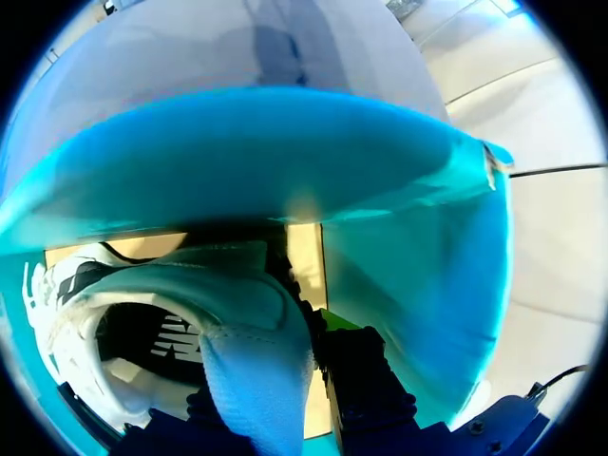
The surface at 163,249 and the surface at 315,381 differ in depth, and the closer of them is the surface at 163,249.
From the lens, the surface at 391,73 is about 7.3 inches away.
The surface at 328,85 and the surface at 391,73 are 4.4 inches apart.
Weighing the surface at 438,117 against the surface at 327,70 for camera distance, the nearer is the surface at 327,70.
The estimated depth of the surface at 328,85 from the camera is 6.5 inches.
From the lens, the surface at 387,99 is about 7.2 inches away.
